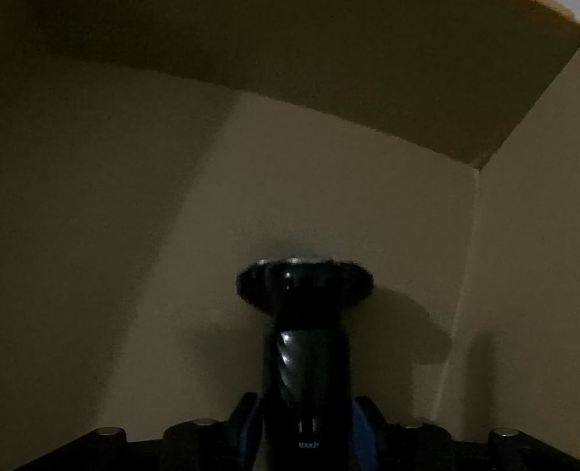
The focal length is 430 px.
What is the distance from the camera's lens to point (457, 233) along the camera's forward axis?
226 millimetres

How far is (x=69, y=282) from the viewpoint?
192mm

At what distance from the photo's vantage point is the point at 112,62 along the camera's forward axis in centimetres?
25.8

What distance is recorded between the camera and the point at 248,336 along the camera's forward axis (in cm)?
18.9

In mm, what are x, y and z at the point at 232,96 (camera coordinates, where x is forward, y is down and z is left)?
(253, -84, 34)

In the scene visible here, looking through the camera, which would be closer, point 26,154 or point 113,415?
point 113,415

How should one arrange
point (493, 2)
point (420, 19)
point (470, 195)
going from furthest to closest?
1. point (470, 195)
2. point (420, 19)
3. point (493, 2)

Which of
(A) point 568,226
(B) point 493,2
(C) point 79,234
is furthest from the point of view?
(C) point 79,234

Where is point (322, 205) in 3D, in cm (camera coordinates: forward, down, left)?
(22.4, -1.6, -1.7)

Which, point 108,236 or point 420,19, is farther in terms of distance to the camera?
point 108,236

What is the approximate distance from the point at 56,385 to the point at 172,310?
2.57 inches

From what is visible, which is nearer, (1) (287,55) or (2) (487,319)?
(2) (487,319)

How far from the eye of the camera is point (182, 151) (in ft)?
0.761

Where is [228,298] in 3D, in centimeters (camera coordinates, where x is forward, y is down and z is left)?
(19.6, 2.8, 2.8)

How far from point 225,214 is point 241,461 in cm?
14.4

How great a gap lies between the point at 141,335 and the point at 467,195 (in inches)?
7.41

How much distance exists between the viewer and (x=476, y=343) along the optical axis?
17.4 centimetres

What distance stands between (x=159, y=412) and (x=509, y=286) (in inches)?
6.14

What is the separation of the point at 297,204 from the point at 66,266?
0.120m

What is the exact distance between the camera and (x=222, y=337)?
188mm

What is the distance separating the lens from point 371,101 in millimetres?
231

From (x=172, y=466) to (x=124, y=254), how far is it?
14.6 centimetres

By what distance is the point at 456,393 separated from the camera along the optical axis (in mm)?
173
